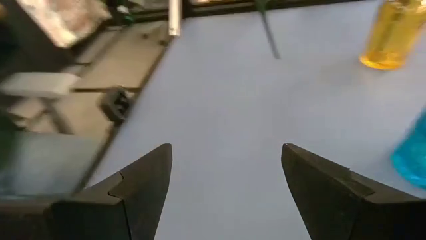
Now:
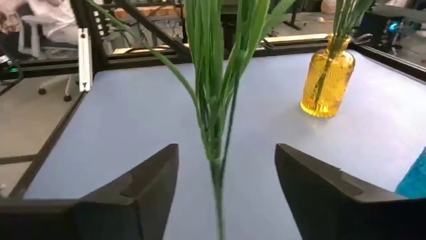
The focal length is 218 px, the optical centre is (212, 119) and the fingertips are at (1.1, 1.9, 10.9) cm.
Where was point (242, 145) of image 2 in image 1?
[285, 98]
